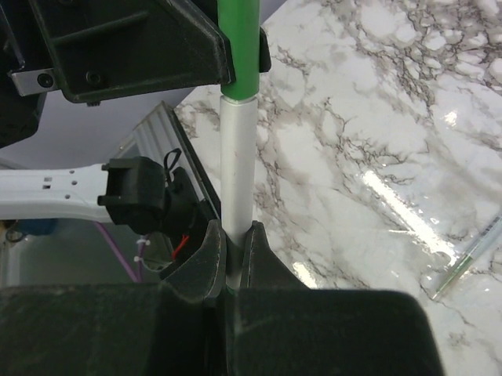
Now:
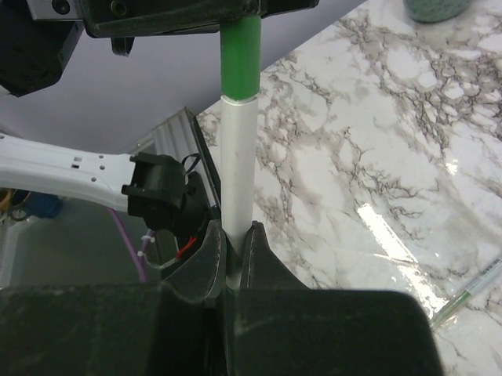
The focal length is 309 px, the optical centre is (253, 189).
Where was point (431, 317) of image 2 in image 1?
[433, 287]
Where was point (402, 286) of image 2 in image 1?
[401, 257]
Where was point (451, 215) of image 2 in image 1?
[444, 176]
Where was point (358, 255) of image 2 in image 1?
[352, 232]
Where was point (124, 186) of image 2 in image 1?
[99, 197]
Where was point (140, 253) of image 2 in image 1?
[136, 258]
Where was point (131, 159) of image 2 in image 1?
[103, 168]
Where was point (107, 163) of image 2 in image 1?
[79, 177]
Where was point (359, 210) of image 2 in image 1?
[349, 184]
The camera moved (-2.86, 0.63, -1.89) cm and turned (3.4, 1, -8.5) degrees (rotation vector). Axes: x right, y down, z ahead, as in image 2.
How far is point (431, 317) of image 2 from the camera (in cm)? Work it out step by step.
In image 1: (433, 287)
Lens distortion: small
Corrected for the turn = (433, 287) rotated by (-3.4, -1, 8.5) degrees = (412, 332)
Shift in x = 412 - 431 = -19 px
Pixels from centre = 412 - 253 = 159 px
Depth = (focal length * move right - pixels from centre * move ahead) / shift = (309 * (-2.86) - 159 * (-1.89)) / (-19) = (-883.74 - (-300.51)) / (-19) = -583.23 / (-19) = 30.7 cm
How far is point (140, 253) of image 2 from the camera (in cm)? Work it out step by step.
In image 1: (136, 258)
Lens distortion: small
Corrected for the turn = (136, 258) rotated by (-3.4, -1, 8.5) degrees = (118, 259)
Shift in x = 118 - 140 = -22 px
Pixels from centre = 118 - 253 = -135 px
Depth = (focal length * move right - pixels from centre * move ahead) / shift = (309 * (-2.86) - (-135) * (-1.89)) / (-22) = (-883.74 - 255.15) / (-22) = -1138.89 / (-22) = 51.8 cm
